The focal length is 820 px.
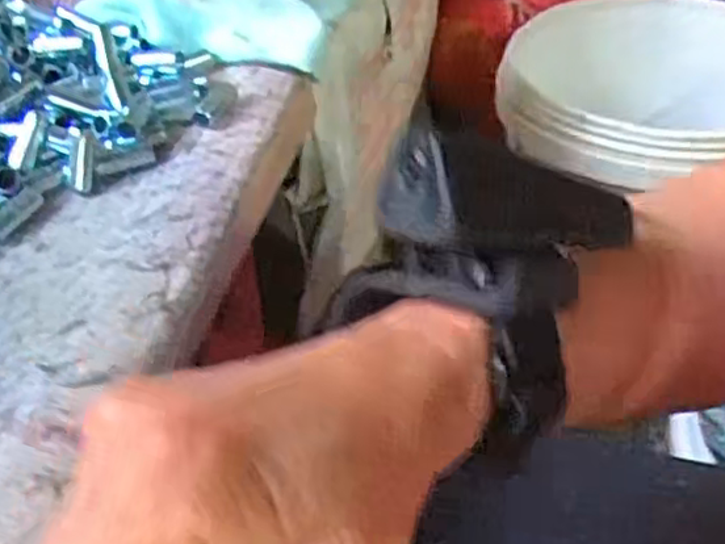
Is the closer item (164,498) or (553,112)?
(164,498)

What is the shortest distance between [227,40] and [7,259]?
210mm

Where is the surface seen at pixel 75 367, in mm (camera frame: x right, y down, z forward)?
(-120, 40, 339)

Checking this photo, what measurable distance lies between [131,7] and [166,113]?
96mm

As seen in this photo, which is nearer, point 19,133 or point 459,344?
point 459,344

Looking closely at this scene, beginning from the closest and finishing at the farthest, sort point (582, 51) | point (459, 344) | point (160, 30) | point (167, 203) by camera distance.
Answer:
1. point (459, 344)
2. point (167, 203)
3. point (160, 30)
4. point (582, 51)

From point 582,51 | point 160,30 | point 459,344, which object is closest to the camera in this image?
point 459,344

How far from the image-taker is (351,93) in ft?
2.313

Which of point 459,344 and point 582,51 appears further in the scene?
point 582,51

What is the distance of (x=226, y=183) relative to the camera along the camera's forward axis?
43.7 centimetres

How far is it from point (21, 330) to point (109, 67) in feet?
0.599

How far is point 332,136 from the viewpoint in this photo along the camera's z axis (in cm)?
66.6

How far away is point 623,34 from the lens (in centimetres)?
91.0

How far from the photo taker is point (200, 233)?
407 mm

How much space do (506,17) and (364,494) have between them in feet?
2.816

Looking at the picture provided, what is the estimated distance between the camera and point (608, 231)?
23.2 cm

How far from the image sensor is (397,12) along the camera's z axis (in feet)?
2.773

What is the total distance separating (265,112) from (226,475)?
35.4cm

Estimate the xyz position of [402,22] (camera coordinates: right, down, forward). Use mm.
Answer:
(42, -262, 862)

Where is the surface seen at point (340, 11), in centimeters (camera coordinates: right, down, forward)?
(-1.5, -18.5, 57.7)

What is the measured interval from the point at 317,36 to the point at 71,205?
20.2cm

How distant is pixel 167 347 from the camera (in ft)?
1.173

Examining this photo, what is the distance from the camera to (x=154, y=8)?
52.1 centimetres
